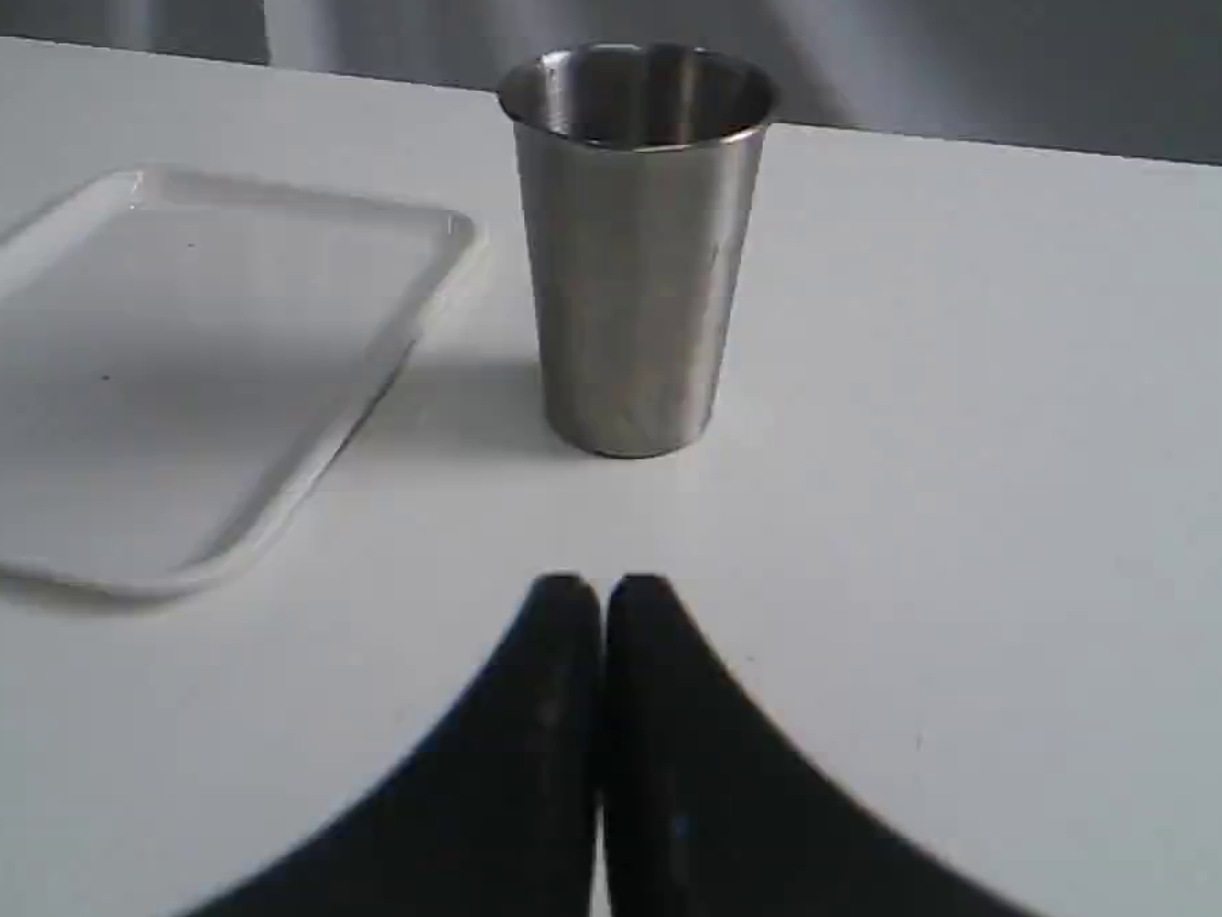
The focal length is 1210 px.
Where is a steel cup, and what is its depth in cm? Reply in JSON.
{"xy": [638, 247], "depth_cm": 37.0}
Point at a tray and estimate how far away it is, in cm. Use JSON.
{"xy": [100, 384], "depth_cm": 44.8}
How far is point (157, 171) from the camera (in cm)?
59.4
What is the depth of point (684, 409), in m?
0.420
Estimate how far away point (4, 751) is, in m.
0.311
